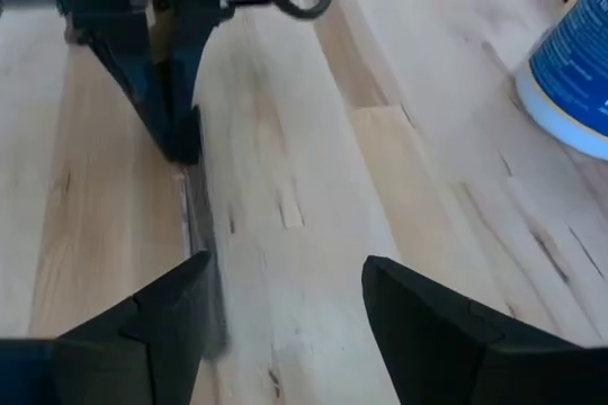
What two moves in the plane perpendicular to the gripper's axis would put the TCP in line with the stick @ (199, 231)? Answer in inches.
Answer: 1.5 in to the left; 0.9 in down.
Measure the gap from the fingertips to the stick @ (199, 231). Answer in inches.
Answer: Approximately 3.3 in.
